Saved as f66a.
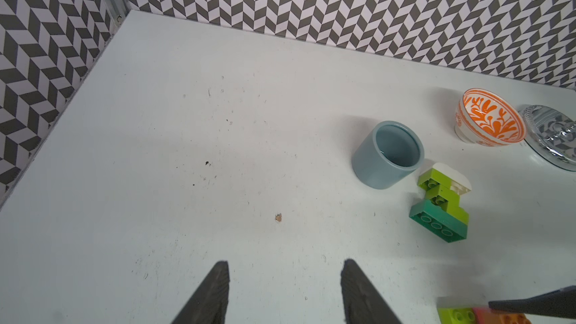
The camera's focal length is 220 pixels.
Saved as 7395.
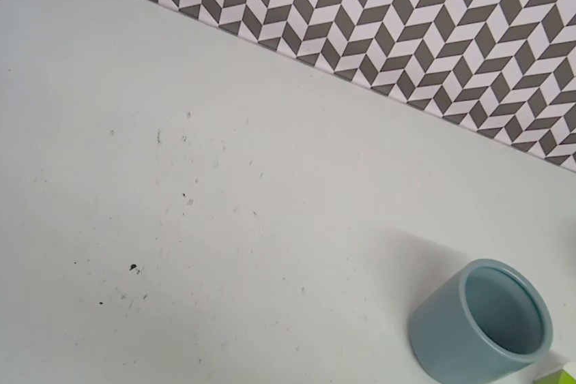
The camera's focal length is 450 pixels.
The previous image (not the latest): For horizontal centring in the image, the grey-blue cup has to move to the left.
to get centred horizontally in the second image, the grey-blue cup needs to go left.
